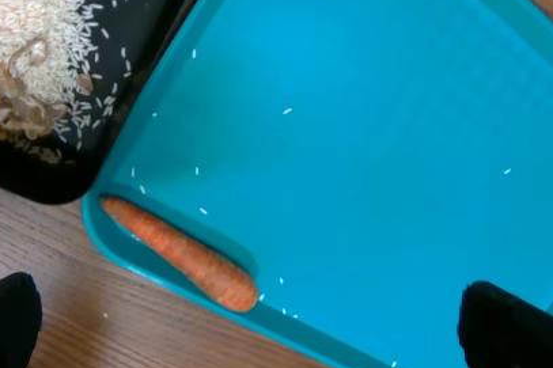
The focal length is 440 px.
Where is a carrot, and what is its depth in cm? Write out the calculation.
Location: (215, 274)
Opposite edges: (105, 197), (254, 304)
Size in pixels = √((254 - 105)² + (304 - 197)²) = 183 px
True size ≈ 12.4 cm
Depth = focal length · true size / size in pixels = 440 · 12.4 / 183 = 29.8 cm
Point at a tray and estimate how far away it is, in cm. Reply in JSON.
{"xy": [430, 156], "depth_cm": 33.0}
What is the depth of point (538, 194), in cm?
35.8
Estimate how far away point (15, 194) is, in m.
0.282
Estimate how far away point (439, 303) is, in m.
0.365
